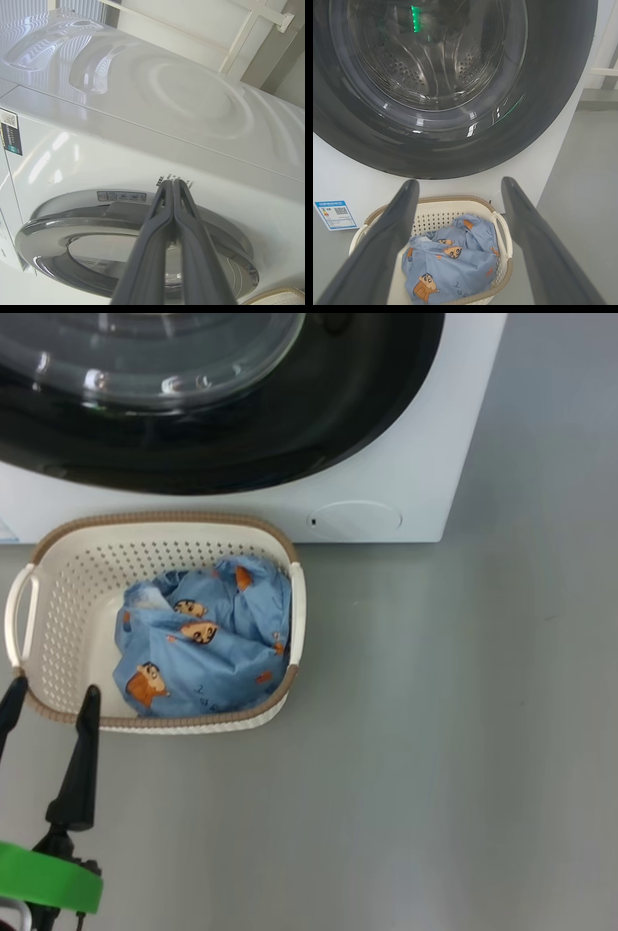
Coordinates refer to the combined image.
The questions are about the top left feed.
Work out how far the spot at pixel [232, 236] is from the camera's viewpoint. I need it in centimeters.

30.7 cm

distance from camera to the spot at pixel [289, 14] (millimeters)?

796 mm

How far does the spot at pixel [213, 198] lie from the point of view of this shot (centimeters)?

28.0 cm

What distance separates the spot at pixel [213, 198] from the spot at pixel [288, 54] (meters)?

0.843 m

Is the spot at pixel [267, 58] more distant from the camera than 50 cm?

yes

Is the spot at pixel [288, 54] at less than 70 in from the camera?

yes

